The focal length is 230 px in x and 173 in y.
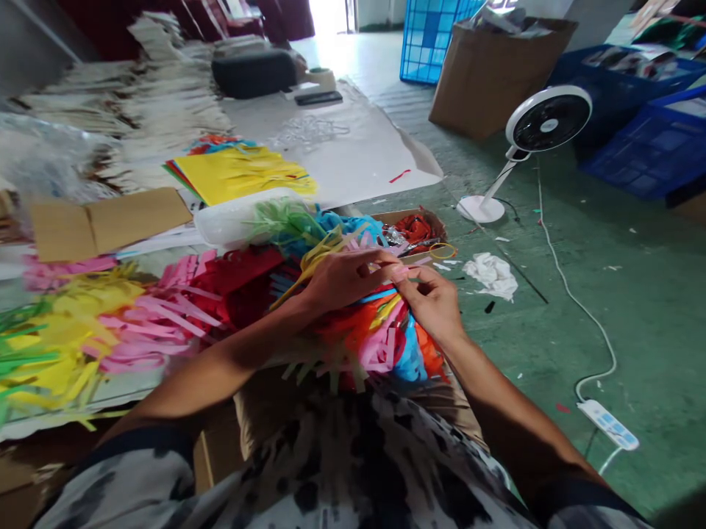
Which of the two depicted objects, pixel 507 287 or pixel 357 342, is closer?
pixel 357 342

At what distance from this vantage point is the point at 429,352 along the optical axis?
32.3 centimetres

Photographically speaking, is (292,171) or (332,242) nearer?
(332,242)

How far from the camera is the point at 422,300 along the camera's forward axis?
0.946ft

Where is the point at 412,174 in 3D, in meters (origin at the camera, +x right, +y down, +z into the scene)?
(0.142, -0.278, 0.541)

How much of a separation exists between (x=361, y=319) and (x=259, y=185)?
0.440m

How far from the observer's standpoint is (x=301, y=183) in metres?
0.531

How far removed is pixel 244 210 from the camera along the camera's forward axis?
45.0 cm

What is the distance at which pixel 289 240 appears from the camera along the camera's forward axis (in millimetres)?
391

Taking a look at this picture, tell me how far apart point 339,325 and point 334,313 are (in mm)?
22

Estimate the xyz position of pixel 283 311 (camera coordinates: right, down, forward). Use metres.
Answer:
(-0.078, 0.070, 0.263)

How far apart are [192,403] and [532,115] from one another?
134.5cm

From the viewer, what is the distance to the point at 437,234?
1.123 m

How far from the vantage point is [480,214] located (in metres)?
1.458

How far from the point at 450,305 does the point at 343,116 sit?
82.6cm

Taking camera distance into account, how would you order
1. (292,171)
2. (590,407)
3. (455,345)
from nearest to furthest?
(455,345) → (292,171) → (590,407)

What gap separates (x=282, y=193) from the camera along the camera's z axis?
46.2 cm

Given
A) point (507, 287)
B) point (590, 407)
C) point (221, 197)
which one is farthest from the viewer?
point (590, 407)

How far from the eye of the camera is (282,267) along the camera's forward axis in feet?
1.263

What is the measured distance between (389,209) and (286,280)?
1.297 meters

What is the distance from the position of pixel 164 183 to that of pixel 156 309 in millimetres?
382

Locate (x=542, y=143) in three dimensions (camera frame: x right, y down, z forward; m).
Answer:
(0.785, -0.660, 0.938)

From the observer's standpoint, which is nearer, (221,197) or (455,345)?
(455,345)
